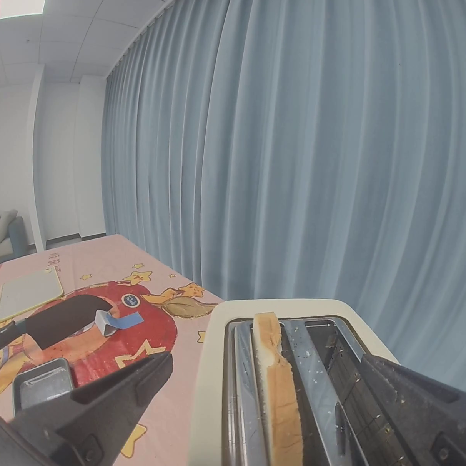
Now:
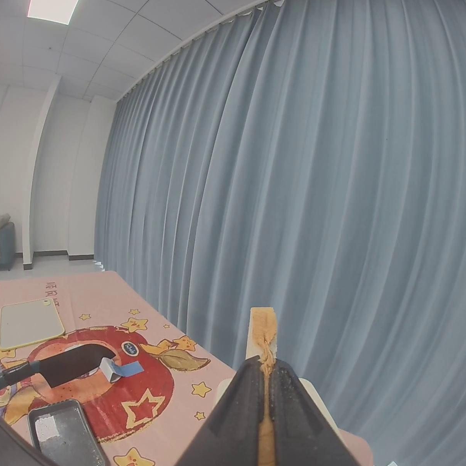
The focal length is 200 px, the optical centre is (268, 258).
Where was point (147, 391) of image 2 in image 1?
[146, 343]
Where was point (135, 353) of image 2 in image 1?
[135, 304]
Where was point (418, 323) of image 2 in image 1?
[449, 262]
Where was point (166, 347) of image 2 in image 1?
[171, 295]
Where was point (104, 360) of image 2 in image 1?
[98, 312]
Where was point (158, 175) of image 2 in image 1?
[157, 138]
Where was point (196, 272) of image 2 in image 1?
[205, 228]
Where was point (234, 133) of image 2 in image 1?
[231, 77]
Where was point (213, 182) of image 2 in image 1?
[214, 131]
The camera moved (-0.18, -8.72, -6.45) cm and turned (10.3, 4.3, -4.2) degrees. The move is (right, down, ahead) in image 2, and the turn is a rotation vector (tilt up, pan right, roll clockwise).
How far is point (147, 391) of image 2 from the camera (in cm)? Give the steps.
Same point in image 1: (146, 343)
Lens distortion: too large to triangulate
Depth by eye ≈ 30.8 cm
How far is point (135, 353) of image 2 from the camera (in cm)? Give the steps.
Same point in image 1: (135, 304)
Lens distortion: too large to triangulate
Depth by eye ≈ 39.8 cm
